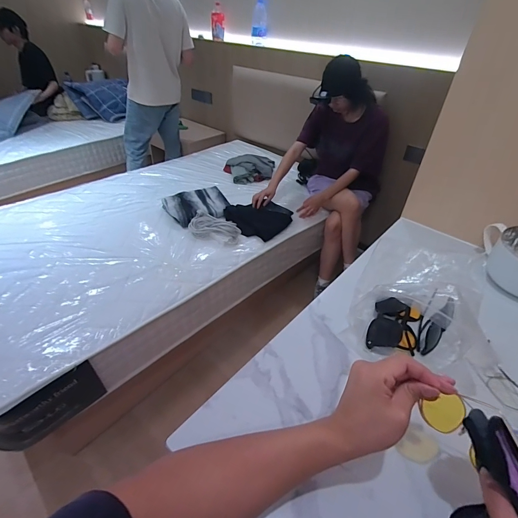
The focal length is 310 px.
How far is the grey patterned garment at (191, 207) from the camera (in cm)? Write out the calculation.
Endpoints: (168, 214), (226, 198)
Actual span ≈ 30.8 cm
Apparent span = sqrt((226 - 168)^2 + (214 - 198)^2) = 60 px
Depth = focal length * actual span / apparent span = 310 * 30.8 / 60 = 159.1 cm
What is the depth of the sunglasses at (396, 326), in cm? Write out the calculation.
Endpoints: (396, 298), (389, 348)
Actual span ≈ 8.8 cm
Apparent span = sqrt((396 - 389)^2 + (348 - 298)^2) = 50 px
Depth = focal length * actual span / apparent span = 310 * 8.8 / 50 = 54.6 cm
